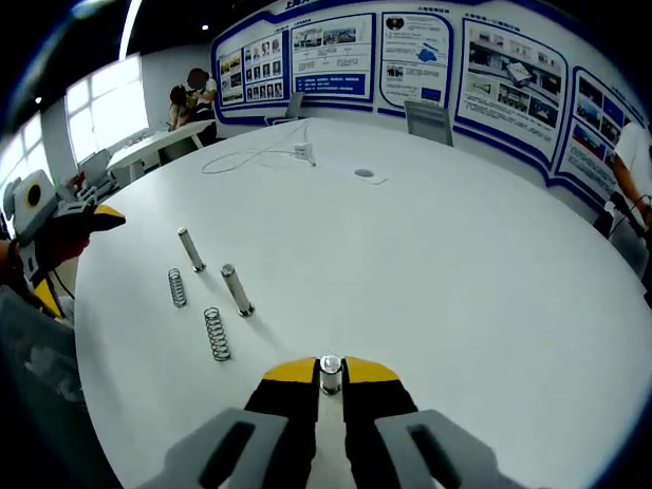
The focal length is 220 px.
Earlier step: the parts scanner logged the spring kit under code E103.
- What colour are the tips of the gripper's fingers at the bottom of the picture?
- Yellow and black
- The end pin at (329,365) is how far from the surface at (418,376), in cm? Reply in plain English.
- It comes to 8.8 cm.
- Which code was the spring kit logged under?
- E103
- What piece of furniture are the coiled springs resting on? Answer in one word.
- Table
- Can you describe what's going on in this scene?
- A gripper is holding a small metal part over a big white table in a bright room. Other small metal parts are laid out on the table, and another gripper-like device is visible at the left. Display panels cover the wall behind, and there are people in the background.
